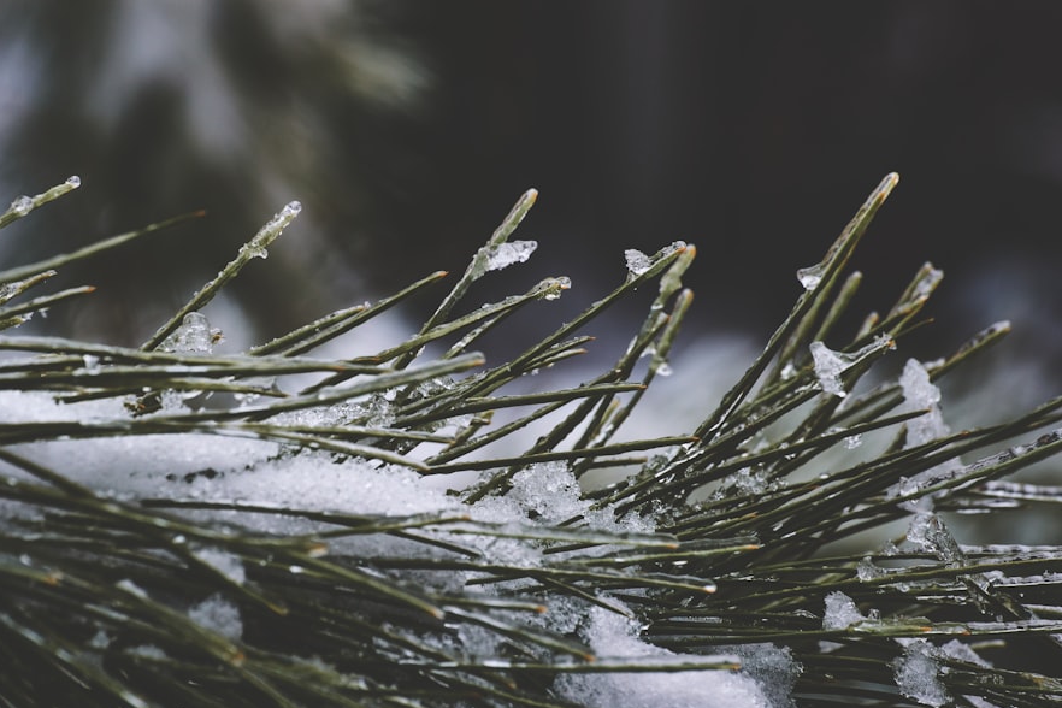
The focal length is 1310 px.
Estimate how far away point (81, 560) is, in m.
0.124
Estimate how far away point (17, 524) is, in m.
0.122
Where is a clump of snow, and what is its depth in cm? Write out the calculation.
Pixel: (922, 429)
Opposite edges: (918, 361), (927, 511)
Size in pixels = sqrt((927 - 918)^2 + (511 - 361)^2) = 150 px
Actual size: about 1.8 cm
Distance = focal length * actual size / size in pixels = 1310 * 1.8 / 150 = 15.7 cm
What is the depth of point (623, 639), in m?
0.136
